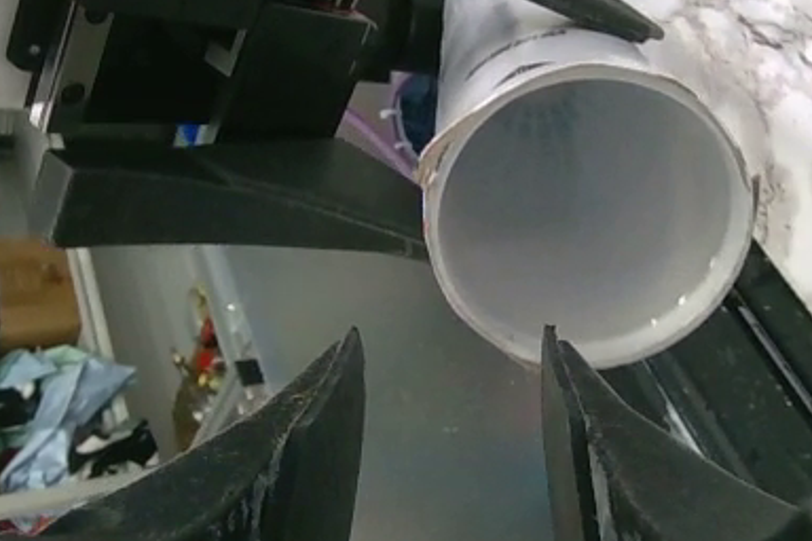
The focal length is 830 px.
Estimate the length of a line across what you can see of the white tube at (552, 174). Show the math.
True span ≈ 6.9 cm
Edge pixels: (424, 155), (756, 206)
Apparent span = √((756 - 424)² + (206 - 155)²) = 336 px
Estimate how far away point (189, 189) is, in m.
0.192
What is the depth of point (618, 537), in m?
0.065
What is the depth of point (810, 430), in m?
0.394
